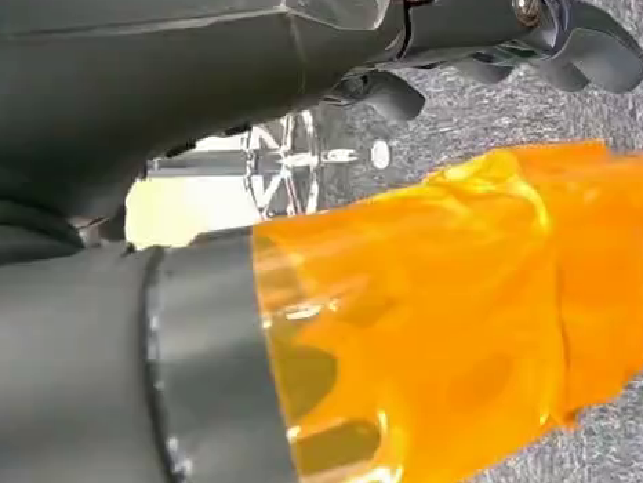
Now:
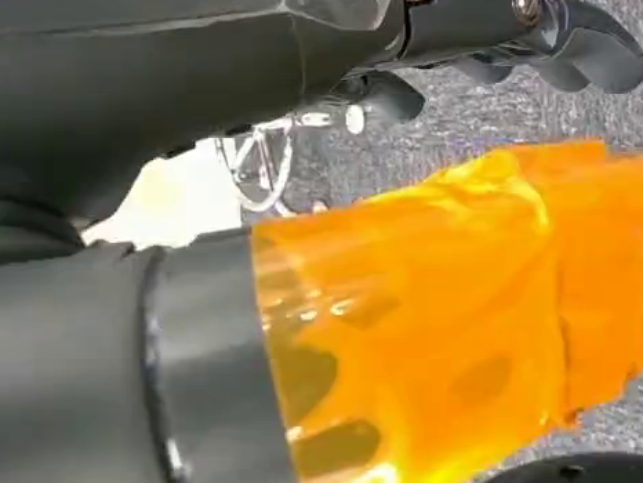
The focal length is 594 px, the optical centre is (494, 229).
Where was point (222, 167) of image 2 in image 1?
[248, 205]
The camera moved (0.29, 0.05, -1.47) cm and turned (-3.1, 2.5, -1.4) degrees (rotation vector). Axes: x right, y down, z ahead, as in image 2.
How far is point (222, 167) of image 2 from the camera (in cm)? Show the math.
Match in image 1: (248, 205)
Lens distortion: small
Without the rotation = (248, 205) rotated by (3.1, -2.5, 1.4) degrees = (217, 165)
Shift in x = 217 - 222 = -5 px, too small to triangulate
Estimated depth ≈ 120.4 cm
